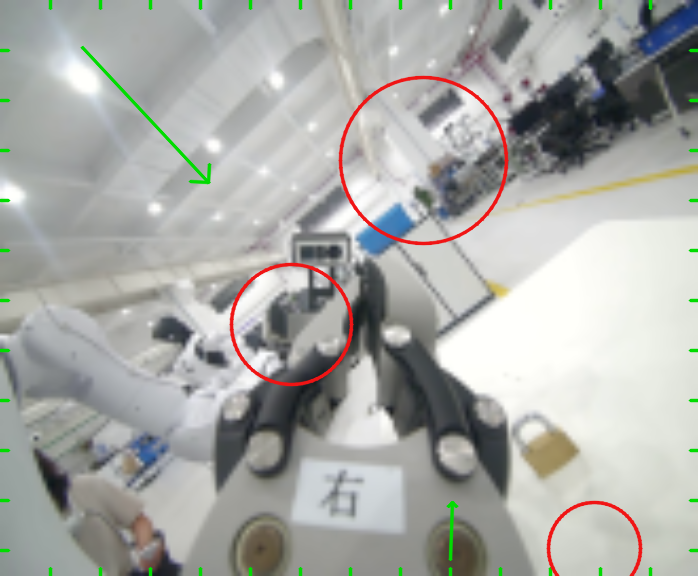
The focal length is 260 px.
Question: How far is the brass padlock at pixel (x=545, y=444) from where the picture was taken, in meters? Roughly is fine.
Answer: Approx. 0.2 metres.

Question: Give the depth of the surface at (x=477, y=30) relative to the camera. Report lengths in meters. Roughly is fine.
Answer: Approx. 5.5 metres.

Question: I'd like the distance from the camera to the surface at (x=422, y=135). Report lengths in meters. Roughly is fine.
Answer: Approx. 5.3 metres.

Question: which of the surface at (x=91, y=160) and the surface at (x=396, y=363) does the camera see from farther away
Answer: The surface at (x=91, y=160).

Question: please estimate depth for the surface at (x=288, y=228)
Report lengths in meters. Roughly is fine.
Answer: Approx. 6.7 metres.

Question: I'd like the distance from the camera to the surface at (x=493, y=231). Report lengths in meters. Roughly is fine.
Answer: Approx. 3.8 metres.

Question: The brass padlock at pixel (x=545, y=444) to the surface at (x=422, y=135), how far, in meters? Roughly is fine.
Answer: Approx. 6.0 metres.

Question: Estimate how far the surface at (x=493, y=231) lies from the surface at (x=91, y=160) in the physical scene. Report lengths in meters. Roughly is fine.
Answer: Approx. 5.6 metres.

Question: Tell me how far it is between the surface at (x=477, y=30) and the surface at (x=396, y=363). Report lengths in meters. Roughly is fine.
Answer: Approx. 8.2 metres.

